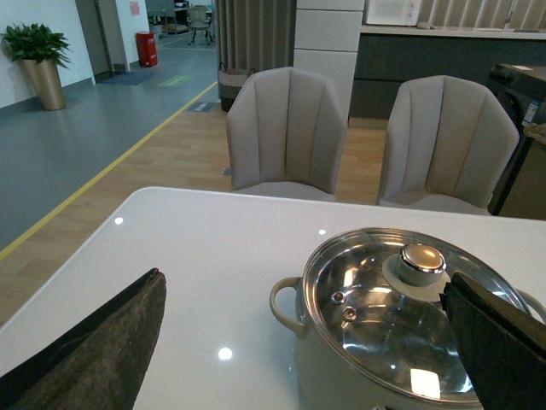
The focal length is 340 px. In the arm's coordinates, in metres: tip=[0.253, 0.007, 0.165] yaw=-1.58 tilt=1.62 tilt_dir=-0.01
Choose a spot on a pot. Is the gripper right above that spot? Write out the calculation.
Pot: pixel (333, 376)
Where the gripper would land: below the picture
Error right in the picture ≈ 0.057 m
Error up in the picture ≈ 0.138 m
Picture right, in the arm's axes = (cos(yaw), sin(yaw)) = (cos(-1.58), sin(-1.58)) = (-0.009, -1.000)
Picture up, in the arm's axes = (-sin(yaw), cos(yaw)) = (1.000, -0.009)
Move = error right × picture right + error up × picture up = 0.057 × (-0.009, -1.000) + 0.138 × (1.000, -0.009) = (0.137, -0.058) m
Goal = tip + move = (0.253, 0.007) + (0.137, -0.058) = (0.390, -0.051) m
Length of the move = √(0.137² + (-0.058)²) = 0.149 m
Lined up (within 0.02 m)? 0.149 ≥ 0.02, so no
